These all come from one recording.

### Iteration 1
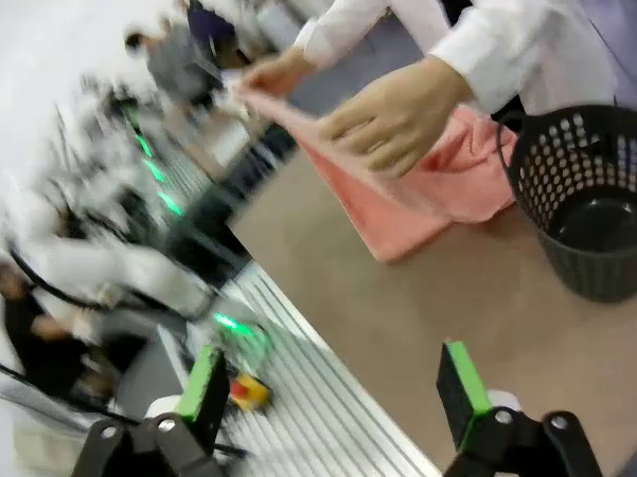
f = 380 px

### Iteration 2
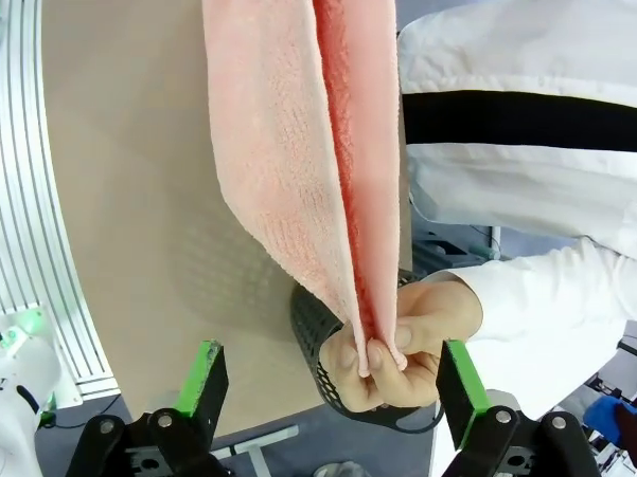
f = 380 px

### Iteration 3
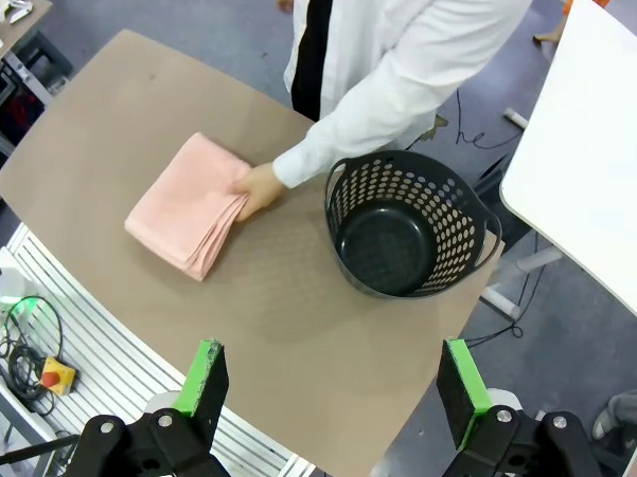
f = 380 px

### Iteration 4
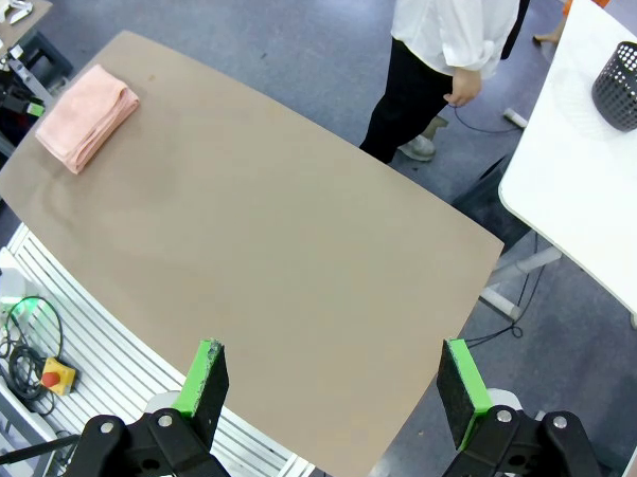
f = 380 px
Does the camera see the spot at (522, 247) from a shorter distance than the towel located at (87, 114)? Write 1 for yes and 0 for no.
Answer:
0
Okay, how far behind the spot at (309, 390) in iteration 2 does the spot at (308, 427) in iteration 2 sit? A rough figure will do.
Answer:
1137 millimeters
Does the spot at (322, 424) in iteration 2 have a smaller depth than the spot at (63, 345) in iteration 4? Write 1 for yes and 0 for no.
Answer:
0
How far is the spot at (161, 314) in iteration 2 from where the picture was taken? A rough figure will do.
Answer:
581 millimeters
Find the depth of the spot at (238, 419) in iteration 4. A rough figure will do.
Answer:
791 millimeters
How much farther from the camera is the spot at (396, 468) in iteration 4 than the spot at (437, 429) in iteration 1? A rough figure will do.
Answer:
926 millimeters
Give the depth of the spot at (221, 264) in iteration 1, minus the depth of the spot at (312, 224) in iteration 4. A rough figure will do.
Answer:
1764 millimeters
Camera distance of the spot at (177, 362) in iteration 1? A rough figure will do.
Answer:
1144 millimeters
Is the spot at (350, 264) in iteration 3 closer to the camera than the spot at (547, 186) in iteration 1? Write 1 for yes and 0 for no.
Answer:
0
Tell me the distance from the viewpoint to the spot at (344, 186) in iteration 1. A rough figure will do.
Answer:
807 millimeters
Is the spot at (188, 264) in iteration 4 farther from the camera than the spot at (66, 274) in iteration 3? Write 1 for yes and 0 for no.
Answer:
0
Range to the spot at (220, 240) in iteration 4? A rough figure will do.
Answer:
761 millimeters
